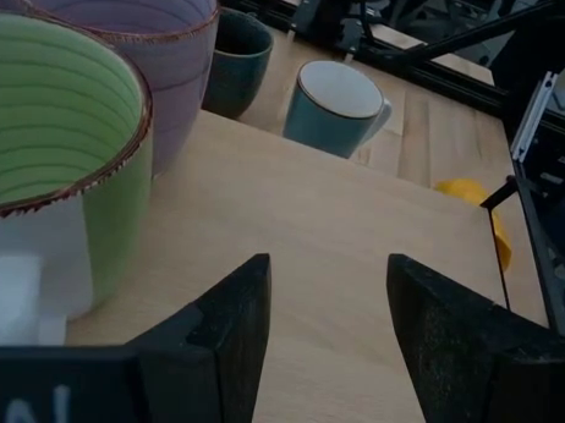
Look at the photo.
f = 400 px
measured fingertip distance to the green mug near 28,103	0.132 m
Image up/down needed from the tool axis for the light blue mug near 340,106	up
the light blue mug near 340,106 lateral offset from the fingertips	0.030 m right
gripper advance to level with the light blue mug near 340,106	0.308 m
